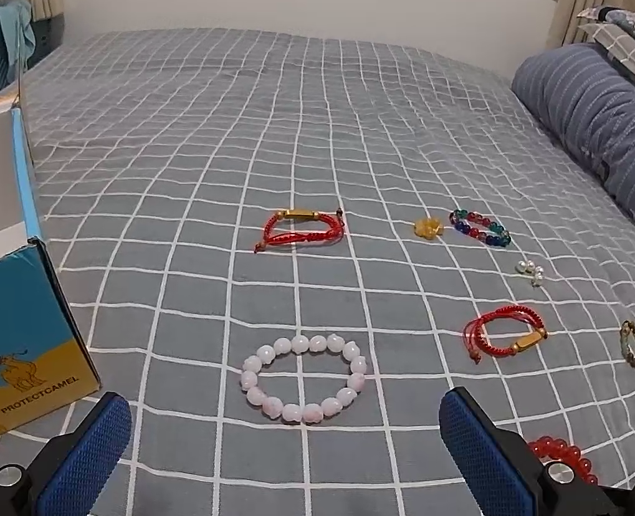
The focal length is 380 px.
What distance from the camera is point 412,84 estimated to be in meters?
0.899

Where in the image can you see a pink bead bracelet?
(304, 379)

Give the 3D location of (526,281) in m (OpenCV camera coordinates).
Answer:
(0.210, 0.019, 0.344)

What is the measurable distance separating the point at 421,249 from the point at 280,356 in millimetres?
177

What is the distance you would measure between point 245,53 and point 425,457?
98.5cm

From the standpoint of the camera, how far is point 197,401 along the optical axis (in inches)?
8.07

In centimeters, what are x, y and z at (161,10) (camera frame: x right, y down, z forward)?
(-47.2, -80.6, 96.5)

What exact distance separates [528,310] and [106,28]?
1372 mm

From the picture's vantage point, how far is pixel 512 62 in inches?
42.79

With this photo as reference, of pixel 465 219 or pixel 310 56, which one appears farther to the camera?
pixel 310 56

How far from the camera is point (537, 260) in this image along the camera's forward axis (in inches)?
14.88

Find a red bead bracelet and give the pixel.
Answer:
(564, 455)

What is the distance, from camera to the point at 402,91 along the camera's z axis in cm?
86.1

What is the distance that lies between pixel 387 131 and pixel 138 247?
0.476 metres

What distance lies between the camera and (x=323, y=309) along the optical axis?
27.3 cm

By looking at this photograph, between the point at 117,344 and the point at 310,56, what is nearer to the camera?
the point at 117,344

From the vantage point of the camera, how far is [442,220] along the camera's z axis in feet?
1.337

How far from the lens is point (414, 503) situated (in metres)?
0.172

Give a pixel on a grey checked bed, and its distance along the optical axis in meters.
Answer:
[288,131], 0.565 meters

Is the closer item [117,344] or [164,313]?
[117,344]
